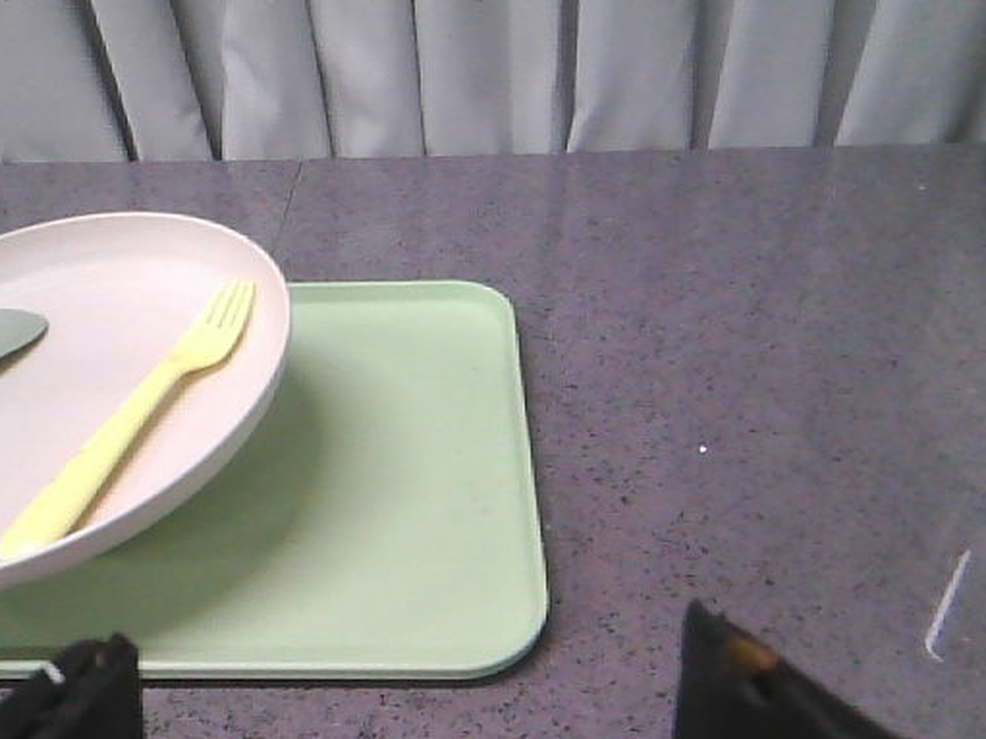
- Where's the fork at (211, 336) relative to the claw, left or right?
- left
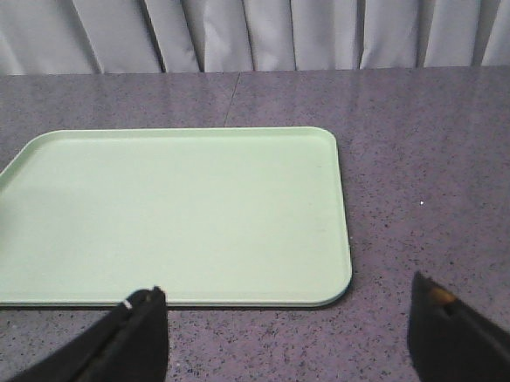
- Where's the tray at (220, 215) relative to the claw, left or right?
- left
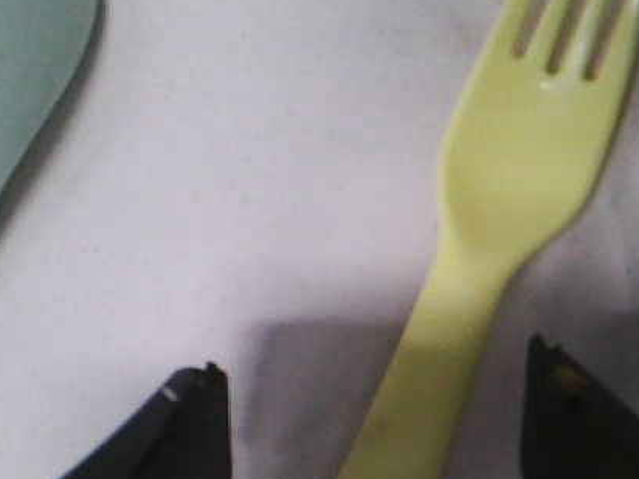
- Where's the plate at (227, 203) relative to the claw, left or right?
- left
